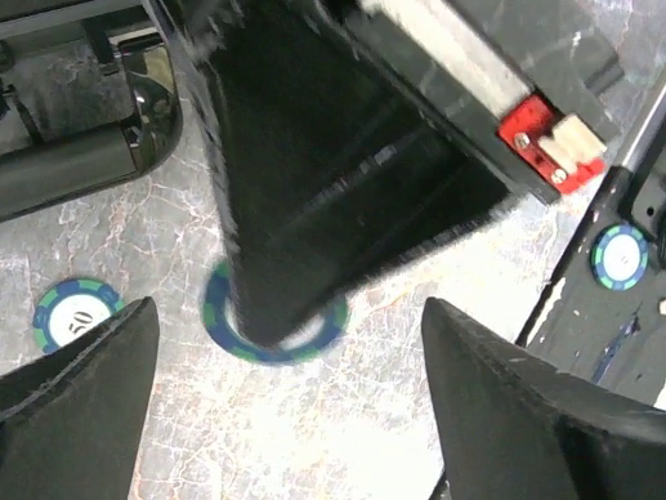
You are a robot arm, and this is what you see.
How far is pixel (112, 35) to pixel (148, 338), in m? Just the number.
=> 0.118
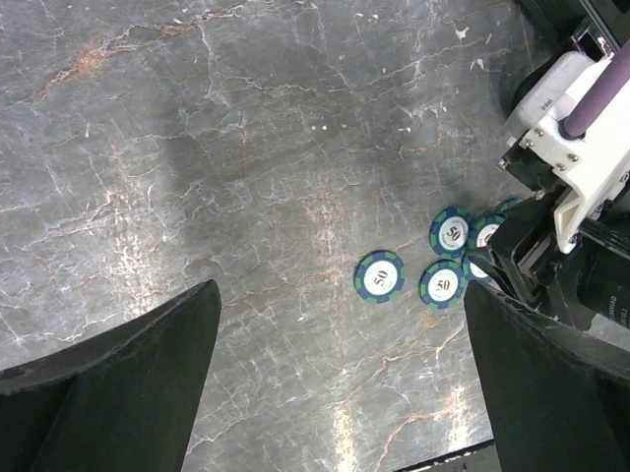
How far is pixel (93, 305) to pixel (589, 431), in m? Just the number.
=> 0.267
